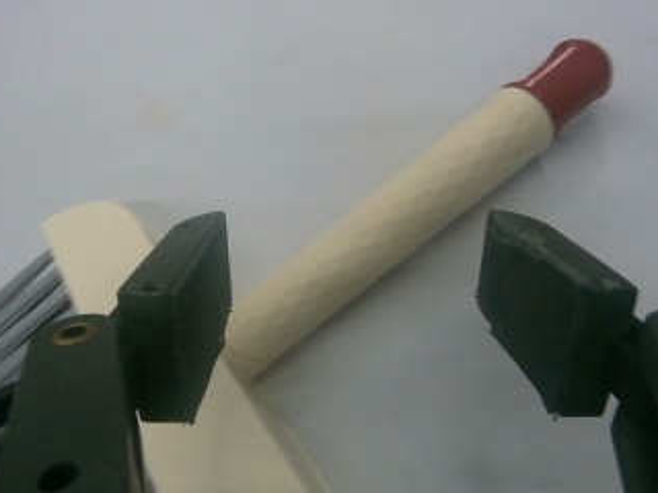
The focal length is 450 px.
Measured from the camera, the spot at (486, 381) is 0.122 m away.
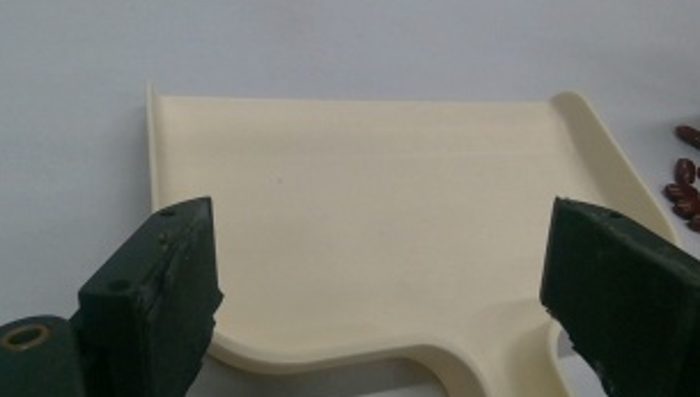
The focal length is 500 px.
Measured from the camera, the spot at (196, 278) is 0.081 m away.
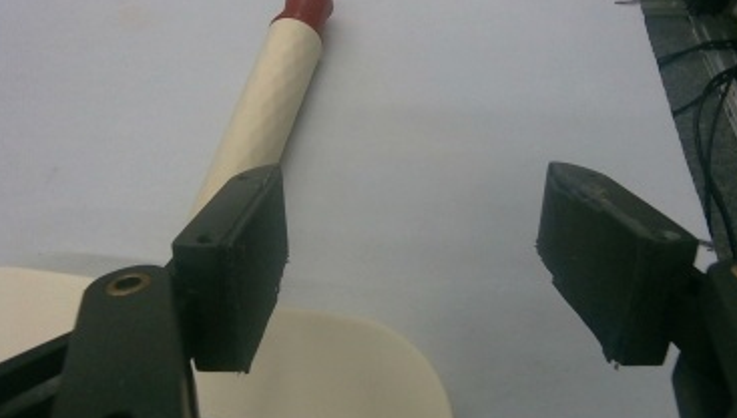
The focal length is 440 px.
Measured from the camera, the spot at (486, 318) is 0.135 m away.
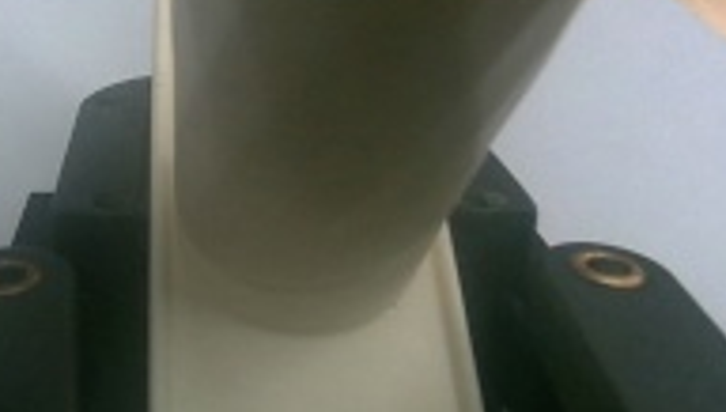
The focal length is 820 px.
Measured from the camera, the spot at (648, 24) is 0.285 m away.
